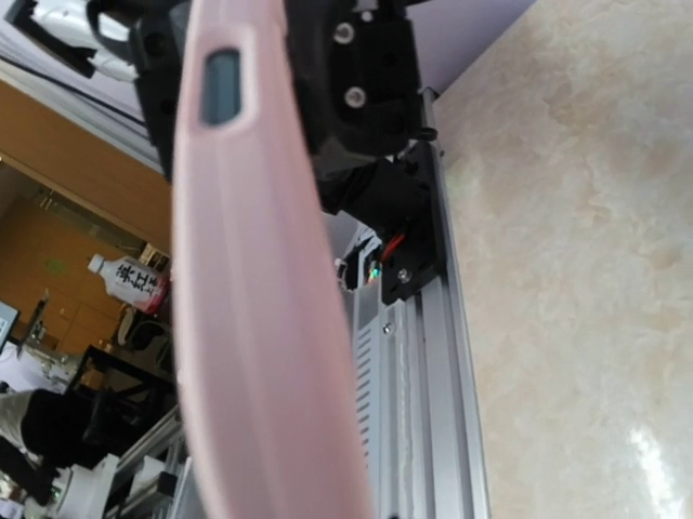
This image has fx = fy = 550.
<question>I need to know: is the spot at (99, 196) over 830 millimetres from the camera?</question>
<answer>Yes</answer>
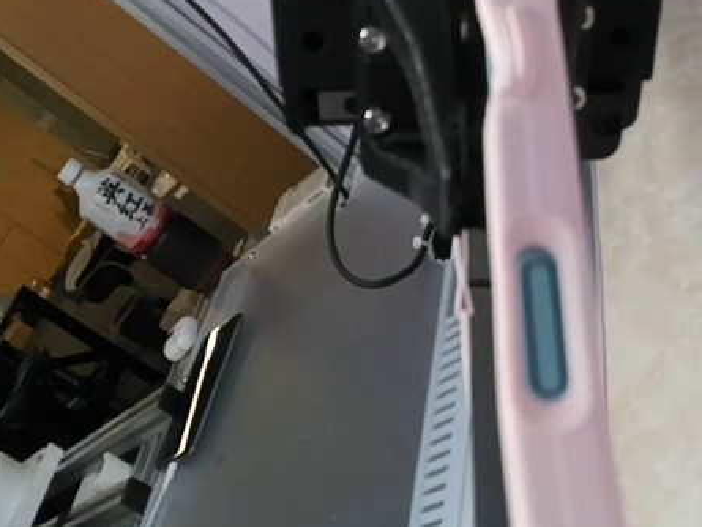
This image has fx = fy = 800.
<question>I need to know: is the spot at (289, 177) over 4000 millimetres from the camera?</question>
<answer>No</answer>
